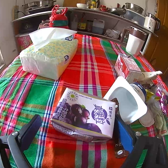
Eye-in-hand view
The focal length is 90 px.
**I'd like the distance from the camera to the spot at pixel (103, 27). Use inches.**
38.2in

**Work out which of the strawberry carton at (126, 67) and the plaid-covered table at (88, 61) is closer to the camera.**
The strawberry carton

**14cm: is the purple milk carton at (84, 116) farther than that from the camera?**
No

